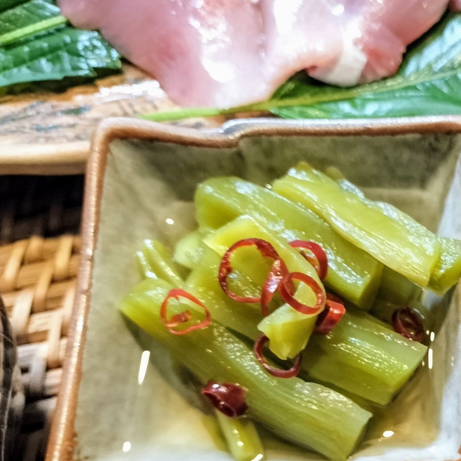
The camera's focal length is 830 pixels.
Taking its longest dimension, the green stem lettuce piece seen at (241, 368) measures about 4.9 cm.
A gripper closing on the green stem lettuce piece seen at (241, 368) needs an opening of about 0.9 cm.
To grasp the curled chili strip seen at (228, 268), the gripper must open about 1.1 cm.
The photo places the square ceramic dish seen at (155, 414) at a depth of 15.5 cm.
